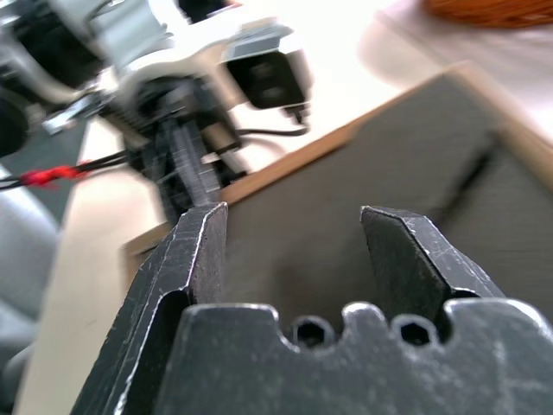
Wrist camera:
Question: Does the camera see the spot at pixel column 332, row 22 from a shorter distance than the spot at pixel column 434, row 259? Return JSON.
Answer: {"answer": false}

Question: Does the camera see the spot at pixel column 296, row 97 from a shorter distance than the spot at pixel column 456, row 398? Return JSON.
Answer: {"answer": false}

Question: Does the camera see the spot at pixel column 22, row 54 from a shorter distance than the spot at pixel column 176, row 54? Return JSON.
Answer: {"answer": false}

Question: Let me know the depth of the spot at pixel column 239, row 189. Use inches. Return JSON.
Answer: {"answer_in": 6.7}

